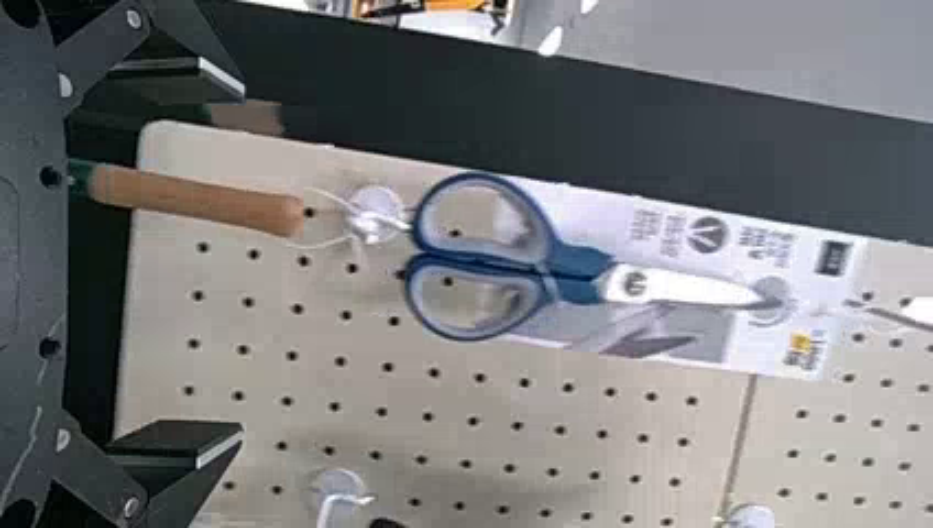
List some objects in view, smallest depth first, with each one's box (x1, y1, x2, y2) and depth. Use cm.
1. blue-handled scissors: [405, 172, 772, 341], 20.6 cm
2. wooden handle tool: [68, 158, 306, 238], 21.8 cm
3. white scissors packaging card: [511, 178, 867, 381], 22.1 cm
4. white suction hook: [750, 277, 799, 328], 22.2 cm
5. white suction hook: [345, 185, 411, 244], 28.0 cm
6. beige pegboard: [119, 123, 748, 528], 29.3 cm
7. white suction hook: [310, 469, 374, 528], 29.4 cm
8. beige pegboard: [731, 242, 933, 528], 33.5 cm

